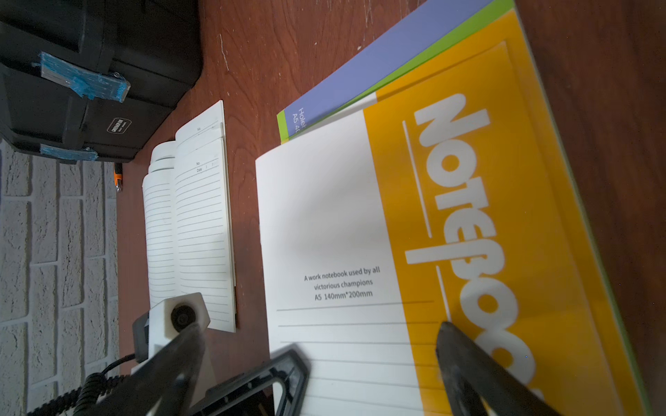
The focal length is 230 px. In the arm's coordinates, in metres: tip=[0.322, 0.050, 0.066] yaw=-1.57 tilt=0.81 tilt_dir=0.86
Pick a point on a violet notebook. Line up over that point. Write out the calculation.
Violet notebook: at (378, 68)
Where the gripper would land: (370, 307)
Gap right in the picture ≈ -0.001 m
Gap up in the picture ≈ 0.129 m
Picture right, in the arm's axes = (cos(yaw), sin(yaw)) = (cos(-1.57), sin(-1.57)) = (0.001, -1.000)
Picture up, in the arm's axes = (-sin(yaw), cos(yaw)) = (1.000, 0.001)
Move = gap right · picture right + gap up · picture up = -0.001 · (0.001, -1.000) + 0.129 · (1.000, 0.001) = (0.129, 0.001) m
New position = tip + move = (0.322, 0.050) + (0.129, 0.001) = (0.451, 0.051) m
Distance to move = √(0.129² + 0.001²) = 0.129 m
Lined up before moving (within 0.02 m)? 0.129 ≥ 0.02, so no
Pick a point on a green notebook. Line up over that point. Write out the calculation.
Green notebook: at (450, 39)
Where the gripper would land: (370, 307)
Gap right in the picture ≈ 0.037 m
Gap up in the picture ≈ 0.129 m
Picture right, in the arm's axes = (cos(yaw), sin(yaw)) = (cos(-1.57), sin(-1.57)) = (0.001, -1.000)
Picture up, in the arm's axes = (-sin(yaw), cos(yaw)) = (1.000, 0.001)
Move = gap right · picture right + gap up · picture up = 0.037 · (0.001, -1.000) + 0.129 · (1.000, 0.001) = (0.129, -0.037) m
New position = tip + move = (0.322, 0.050) + (0.129, -0.037) = (0.451, 0.013) m
Distance to move = √(0.129² + (-0.037)²) = 0.134 m
Lined up before moving (within 0.02 m)? 0.134 ≥ 0.02, so no
